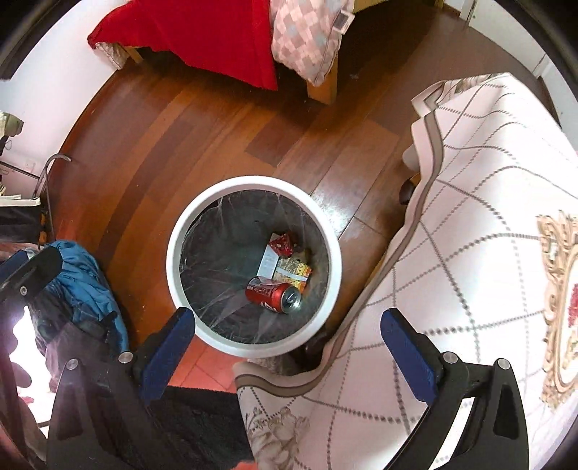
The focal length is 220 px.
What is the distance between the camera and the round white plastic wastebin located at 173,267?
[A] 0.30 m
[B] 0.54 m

[A]

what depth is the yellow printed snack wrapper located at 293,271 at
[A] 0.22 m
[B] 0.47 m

[B]

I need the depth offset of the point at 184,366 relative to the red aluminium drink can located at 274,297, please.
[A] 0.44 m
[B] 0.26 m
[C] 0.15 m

[C]

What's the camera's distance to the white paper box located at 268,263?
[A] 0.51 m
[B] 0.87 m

[A]

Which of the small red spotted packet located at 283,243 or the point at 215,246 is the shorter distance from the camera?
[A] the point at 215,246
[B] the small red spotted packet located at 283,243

[A]

